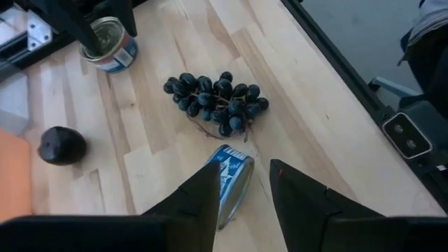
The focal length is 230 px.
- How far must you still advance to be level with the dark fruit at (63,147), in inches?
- approx. 7.4 in
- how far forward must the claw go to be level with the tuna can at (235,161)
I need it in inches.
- approx. 3.7 in
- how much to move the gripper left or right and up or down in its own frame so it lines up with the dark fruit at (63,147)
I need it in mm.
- left by 237 mm and down by 77 mm
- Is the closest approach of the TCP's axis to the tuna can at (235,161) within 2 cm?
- no
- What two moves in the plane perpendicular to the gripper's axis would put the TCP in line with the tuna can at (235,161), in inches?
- left by 0.1 in and down by 1.9 in
